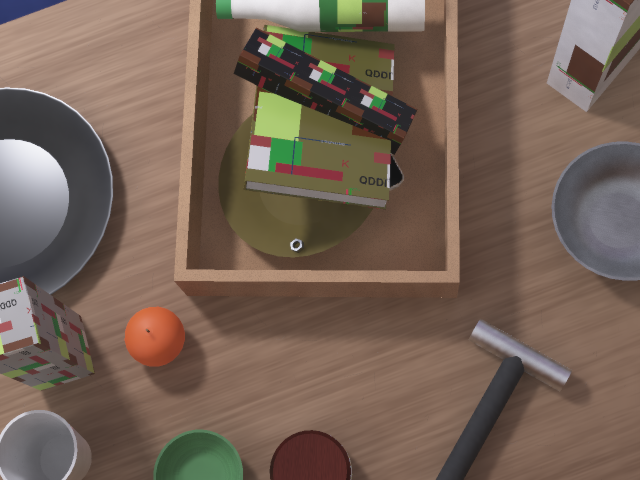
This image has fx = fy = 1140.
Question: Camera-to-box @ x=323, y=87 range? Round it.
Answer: From the lens, the box @ x=323, y=87 is about 1.2 metres away.

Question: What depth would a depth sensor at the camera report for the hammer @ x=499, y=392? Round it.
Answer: In camera coordinates, the hammer @ x=499, y=392 has a depth of 1.2 metres.

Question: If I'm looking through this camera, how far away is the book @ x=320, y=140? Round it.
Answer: Measured from the camera, the book @ x=320, y=140 is 1.2 metres away.

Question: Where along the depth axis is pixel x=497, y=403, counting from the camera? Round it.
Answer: The estimated depth of pixel x=497, y=403 from the camera is 1.2 metres.

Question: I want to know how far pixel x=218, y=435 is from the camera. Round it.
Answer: Along the camera's viewing axis, pixel x=218, y=435 is 1.2 metres out.

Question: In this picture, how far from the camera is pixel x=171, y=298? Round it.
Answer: In camera coordinates, pixel x=171, y=298 has a depth of 1.3 metres.

